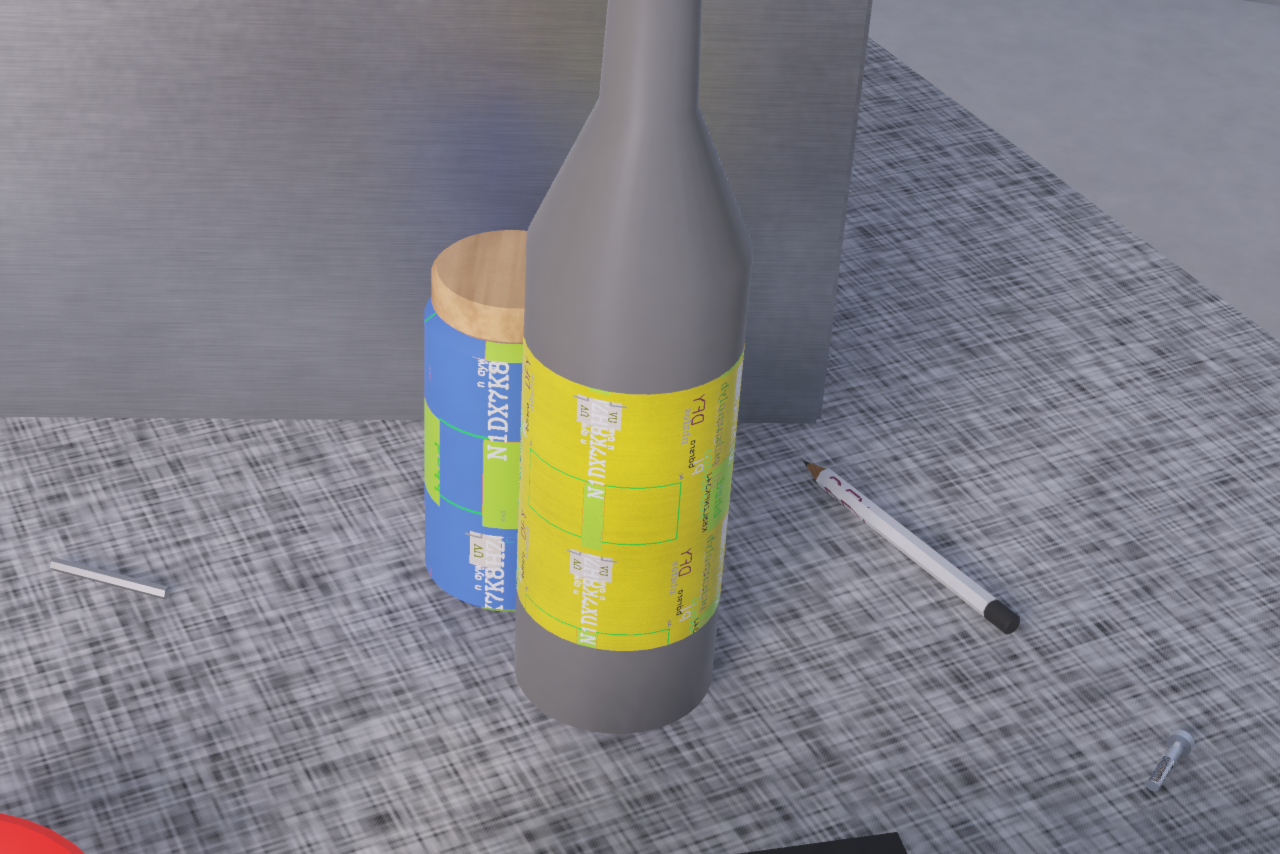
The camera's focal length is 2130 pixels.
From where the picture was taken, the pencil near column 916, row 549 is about 87.5 cm away.
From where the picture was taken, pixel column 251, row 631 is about 82.1 cm away.
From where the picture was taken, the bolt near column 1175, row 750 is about 78.4 cm away.
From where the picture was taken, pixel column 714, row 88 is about 86.4 cm away.
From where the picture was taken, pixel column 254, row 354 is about 92.1 cm away.
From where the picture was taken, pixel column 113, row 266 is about 89.2 cm away.
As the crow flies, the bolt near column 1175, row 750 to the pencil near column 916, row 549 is 14.2 cm.
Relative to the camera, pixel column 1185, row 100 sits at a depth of 320.0 cm.
